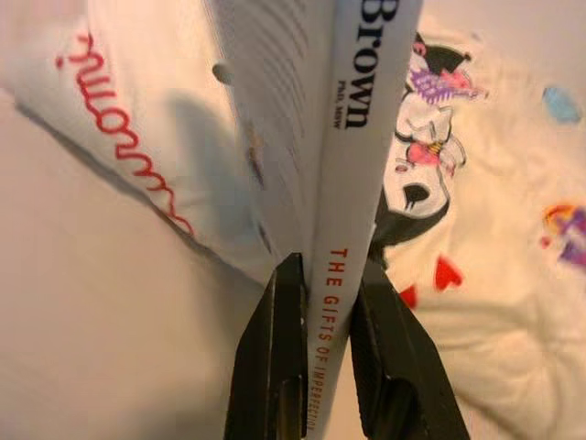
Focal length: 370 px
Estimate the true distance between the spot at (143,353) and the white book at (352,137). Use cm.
21.6
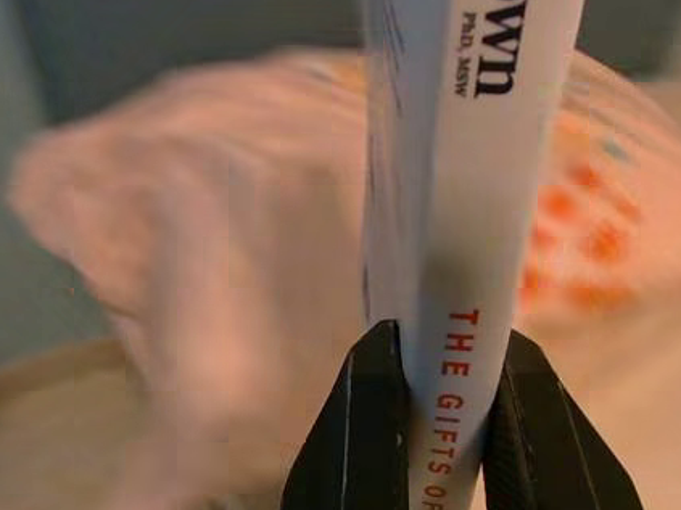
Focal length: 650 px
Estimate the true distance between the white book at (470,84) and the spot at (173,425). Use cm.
41.4
